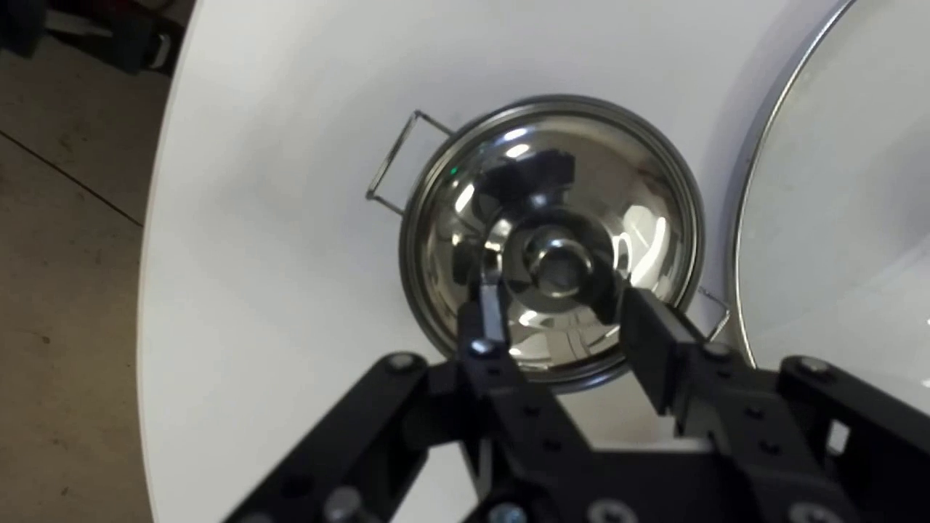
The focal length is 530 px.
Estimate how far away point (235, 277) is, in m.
0.217
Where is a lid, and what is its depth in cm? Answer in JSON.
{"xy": [556, 184], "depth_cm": 17.4}
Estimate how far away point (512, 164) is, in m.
0.174
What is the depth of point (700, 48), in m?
0.198
